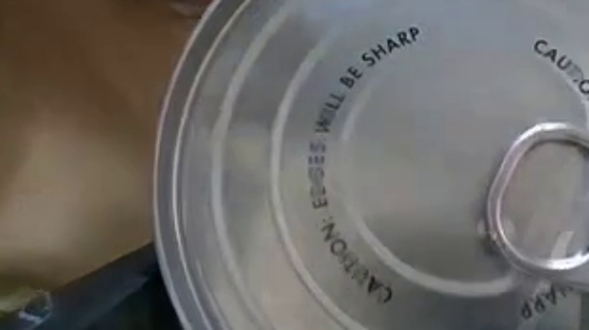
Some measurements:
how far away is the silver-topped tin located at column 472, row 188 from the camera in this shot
3.0 in.
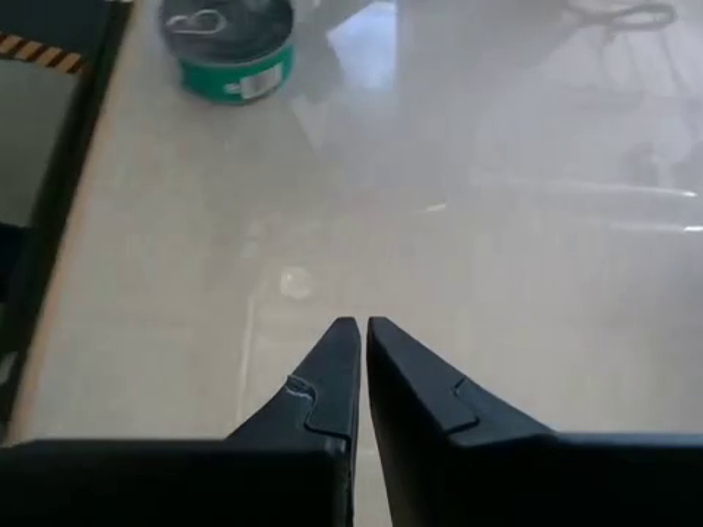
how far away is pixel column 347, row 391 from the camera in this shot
2.8 in.
